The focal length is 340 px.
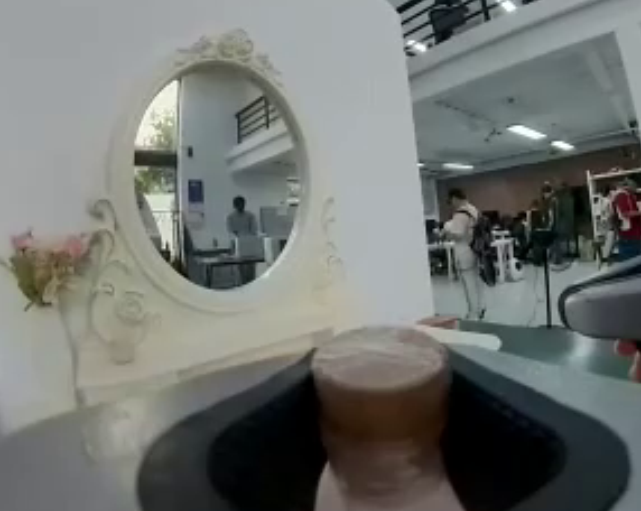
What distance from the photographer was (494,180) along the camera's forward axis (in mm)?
5088

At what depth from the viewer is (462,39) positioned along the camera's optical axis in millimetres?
2783

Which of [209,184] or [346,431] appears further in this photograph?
[209,184]

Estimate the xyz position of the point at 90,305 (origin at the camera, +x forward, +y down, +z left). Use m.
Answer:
(0.655, 0.117, 0.469)

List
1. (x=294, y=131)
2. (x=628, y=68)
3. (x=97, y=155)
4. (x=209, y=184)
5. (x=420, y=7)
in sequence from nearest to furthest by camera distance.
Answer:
(x=97, y=155) → (x=209, y=184) → (x=294, y=131) → (x=628, y=68) → (x=420, y=7)

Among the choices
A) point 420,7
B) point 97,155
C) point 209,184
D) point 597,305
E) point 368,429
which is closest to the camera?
point 368,429

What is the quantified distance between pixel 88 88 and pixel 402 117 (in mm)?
1093

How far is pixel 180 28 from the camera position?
2.353ft

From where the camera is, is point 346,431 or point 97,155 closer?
point 346,431

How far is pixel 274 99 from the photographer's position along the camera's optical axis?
0.904 meters

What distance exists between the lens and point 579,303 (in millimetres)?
147

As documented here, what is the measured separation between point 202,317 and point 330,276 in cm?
37.9

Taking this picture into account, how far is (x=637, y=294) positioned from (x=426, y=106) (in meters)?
4.198

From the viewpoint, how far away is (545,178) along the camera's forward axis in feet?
15.691

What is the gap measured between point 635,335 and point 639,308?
0.015m

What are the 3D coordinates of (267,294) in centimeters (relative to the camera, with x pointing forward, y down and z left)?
(89.6, 10.3, 13.6)

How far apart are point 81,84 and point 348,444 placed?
0.850 m

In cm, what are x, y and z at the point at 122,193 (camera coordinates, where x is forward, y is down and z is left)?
(67.5, -11.6, 42.3)

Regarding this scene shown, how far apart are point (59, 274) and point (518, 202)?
5776 mm

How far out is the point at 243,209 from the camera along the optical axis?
34.75 inches

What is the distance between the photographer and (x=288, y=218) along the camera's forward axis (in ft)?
3.167

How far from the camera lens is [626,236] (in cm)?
322.7

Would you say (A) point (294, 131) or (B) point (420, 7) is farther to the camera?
(B) point (420, 7)
